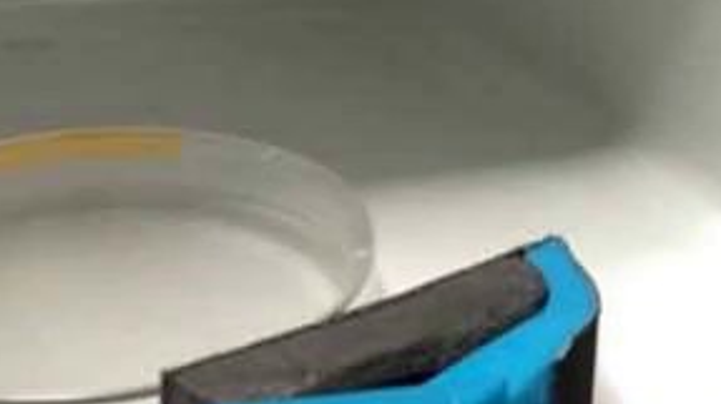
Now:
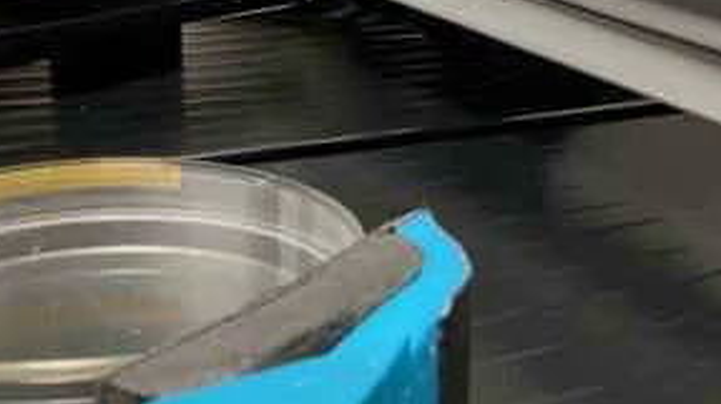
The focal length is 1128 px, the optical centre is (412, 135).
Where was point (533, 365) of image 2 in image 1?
out of view
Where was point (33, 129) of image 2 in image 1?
out of view
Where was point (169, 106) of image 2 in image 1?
out of view
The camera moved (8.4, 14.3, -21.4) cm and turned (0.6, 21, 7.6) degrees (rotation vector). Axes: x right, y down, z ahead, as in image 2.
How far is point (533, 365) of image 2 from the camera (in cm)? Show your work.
Same point in image 1: out of view, so can't triangulate
Estimated depth ~ 25.5 cm
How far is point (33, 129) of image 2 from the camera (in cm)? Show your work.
Same point in image 1: out of view, so can't triangulate
Estimated depth ~ 37.2 cm
